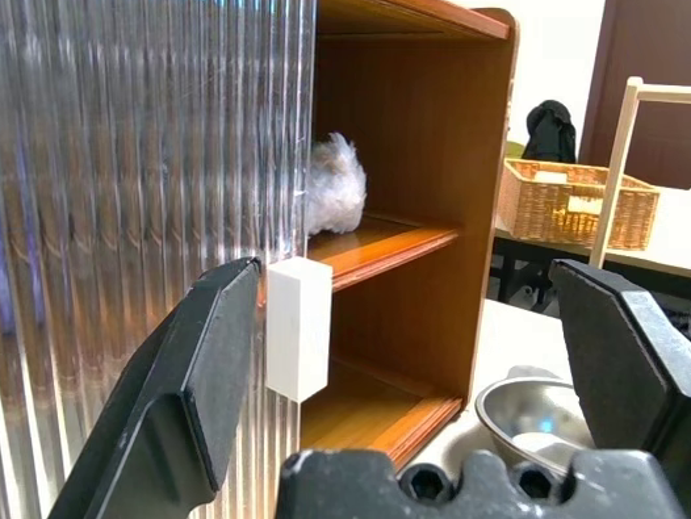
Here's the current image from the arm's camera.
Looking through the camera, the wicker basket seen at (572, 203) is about 1120 mm away.
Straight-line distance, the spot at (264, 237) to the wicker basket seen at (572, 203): 1049 mm.
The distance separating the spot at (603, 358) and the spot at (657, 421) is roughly 16 mm.
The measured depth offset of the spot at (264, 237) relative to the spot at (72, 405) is 56 mm.
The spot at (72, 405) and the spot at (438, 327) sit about 367 mm from each other.
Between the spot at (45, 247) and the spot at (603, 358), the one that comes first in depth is the spot at (603, 358).
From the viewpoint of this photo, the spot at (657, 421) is 71 mm away.
